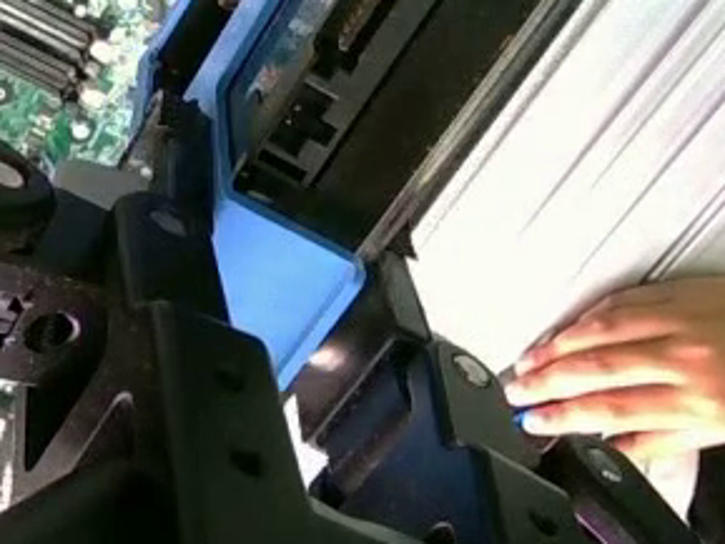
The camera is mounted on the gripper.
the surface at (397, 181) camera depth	6in
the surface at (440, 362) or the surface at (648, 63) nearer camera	The surface at (440, 362)
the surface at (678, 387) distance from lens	20in
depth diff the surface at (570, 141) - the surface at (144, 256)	15in
